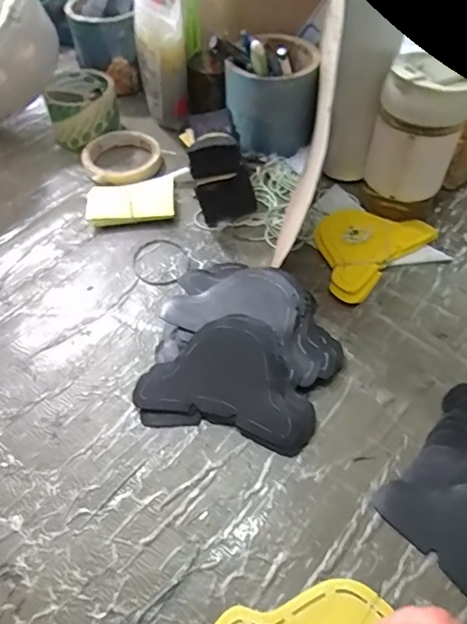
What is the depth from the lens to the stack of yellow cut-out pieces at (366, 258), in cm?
51.2
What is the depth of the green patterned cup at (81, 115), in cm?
62.5
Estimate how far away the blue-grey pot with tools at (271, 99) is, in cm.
57.4
